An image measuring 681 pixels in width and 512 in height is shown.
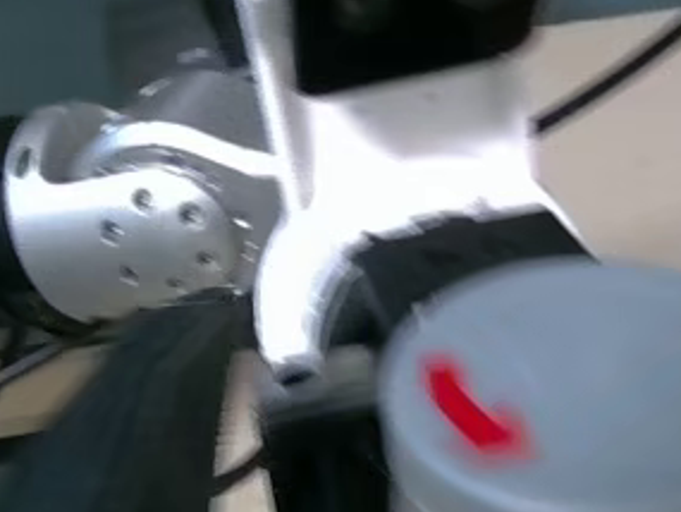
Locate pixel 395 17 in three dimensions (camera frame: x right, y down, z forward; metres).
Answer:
(0.008, -0.035, 0.139)

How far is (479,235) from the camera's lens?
0.157 m

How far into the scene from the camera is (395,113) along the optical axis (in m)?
0.163

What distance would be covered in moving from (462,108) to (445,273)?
33mm

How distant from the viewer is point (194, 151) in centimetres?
21.6

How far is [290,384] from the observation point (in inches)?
5.61

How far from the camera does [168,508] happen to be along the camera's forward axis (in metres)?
0.090

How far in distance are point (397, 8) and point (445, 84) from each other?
25mm

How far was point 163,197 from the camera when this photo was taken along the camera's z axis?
0.217 meters

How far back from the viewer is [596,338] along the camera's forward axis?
106mm

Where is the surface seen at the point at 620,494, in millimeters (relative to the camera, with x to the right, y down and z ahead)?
(27, 23, 89)

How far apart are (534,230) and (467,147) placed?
0.074ft

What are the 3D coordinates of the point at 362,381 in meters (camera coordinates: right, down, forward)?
(0.003, 0.018, 0.139)

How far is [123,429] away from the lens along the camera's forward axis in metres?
0.089

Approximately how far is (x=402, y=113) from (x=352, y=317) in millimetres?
38

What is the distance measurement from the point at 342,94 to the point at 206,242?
0.077m

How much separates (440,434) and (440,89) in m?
0.078

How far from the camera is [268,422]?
138 mm
